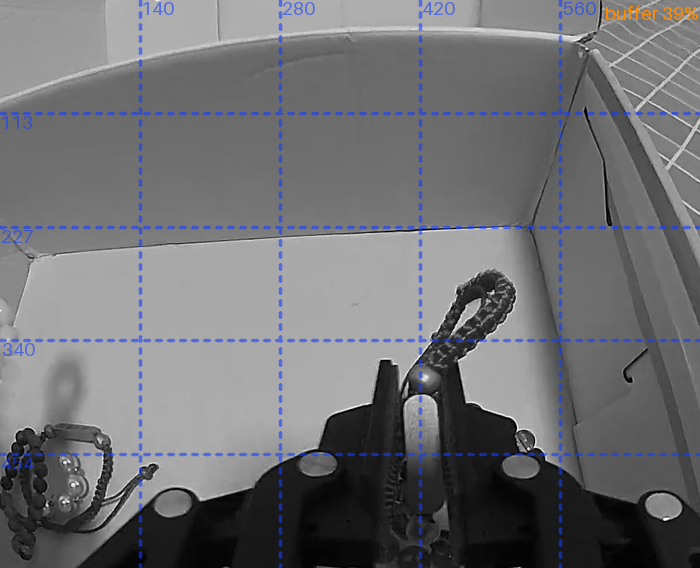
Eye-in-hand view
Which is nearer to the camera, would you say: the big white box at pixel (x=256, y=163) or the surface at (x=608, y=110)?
Of the surface at (x=608, y=110) and the big white box at pixel (x=256, y=163), the one nearer the lens is the surface at (x=608, y=110).
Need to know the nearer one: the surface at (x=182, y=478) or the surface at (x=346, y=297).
For the surface at (x=182, y=478) versus the surface at (x=346, y=297), closer to the camera is the surface at (x=182, y=478).
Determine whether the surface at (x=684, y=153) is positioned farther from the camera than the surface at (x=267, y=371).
yes
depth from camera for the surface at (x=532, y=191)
The surface at (x=532, y=191) sits 22 centimetres from the camera.
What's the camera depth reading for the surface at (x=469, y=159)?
The distance between the camera and the surface at (x=469, y=159) comes out to 20 centimetres.
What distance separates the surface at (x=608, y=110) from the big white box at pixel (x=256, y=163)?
Measured point to point, the surface at (x=608, y=110) and the big white box at pixel (x=256, y=163) are 15 centimetres apart.
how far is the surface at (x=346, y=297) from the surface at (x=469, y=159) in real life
Straight-line distance, the surface at (x=469, y=159) to the surface at (x=346, y=297): 9 centimetres.
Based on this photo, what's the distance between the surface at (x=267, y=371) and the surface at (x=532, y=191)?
The distance from the surface at (x=267, y=371) to the surface at (x=532, y=191) is 16 centimetres.
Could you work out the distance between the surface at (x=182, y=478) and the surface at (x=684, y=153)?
The Euclidean distance from the surface at (x=182, y=478) to the surface at (x=684, y=153) measures 39 centimetres.
